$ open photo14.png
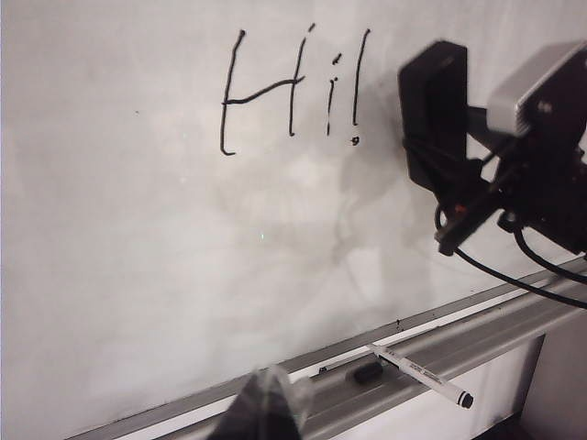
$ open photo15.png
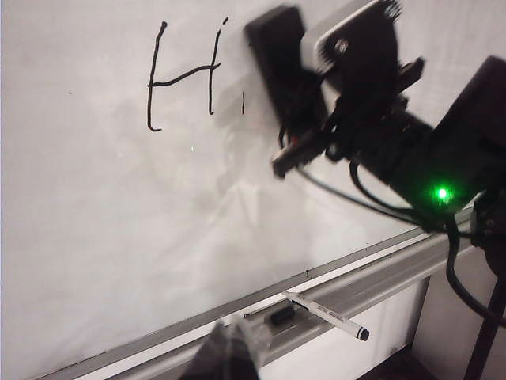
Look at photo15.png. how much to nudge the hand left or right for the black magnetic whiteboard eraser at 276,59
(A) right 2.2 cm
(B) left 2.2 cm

A

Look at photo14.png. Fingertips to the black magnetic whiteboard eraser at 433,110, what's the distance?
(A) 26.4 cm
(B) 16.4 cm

A

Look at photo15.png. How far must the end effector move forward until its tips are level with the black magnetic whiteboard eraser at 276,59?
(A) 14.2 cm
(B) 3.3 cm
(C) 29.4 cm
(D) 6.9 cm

C

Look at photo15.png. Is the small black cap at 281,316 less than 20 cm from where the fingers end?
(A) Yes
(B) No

B

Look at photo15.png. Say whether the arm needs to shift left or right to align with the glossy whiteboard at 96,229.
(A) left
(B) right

A

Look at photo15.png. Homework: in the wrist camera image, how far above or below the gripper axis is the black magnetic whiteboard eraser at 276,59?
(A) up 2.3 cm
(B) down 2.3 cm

A

